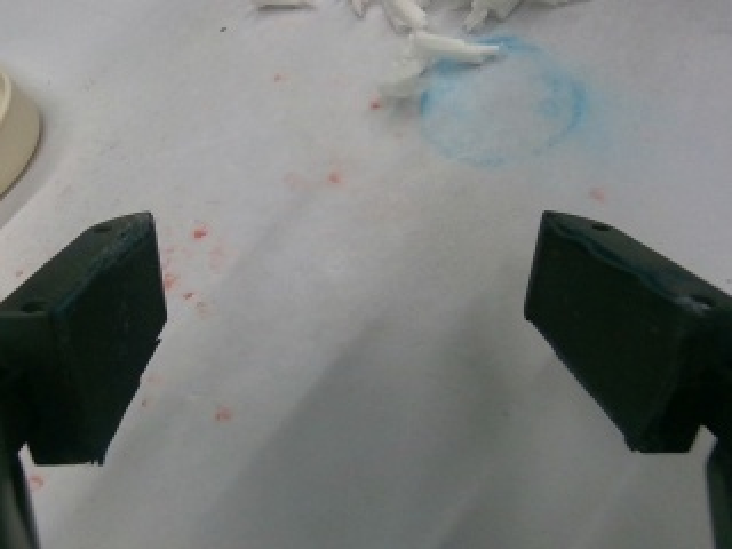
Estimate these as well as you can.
The spot at (598, 74) has a depth from the camera of 14.5 cm.
The spot at (552, 524) has a depth from the camera of 10.1 cm.
The spot at (337, 197) has a depth from the camera of 14.7 cm.
The spot at (90, 133) has a depth from the camera of 18.7 cm.
The spot at (538, 170) has a depth from the camera of 13.6 cm.
The spot at (657, 362) has a depth from the camera of 7.4 cm.
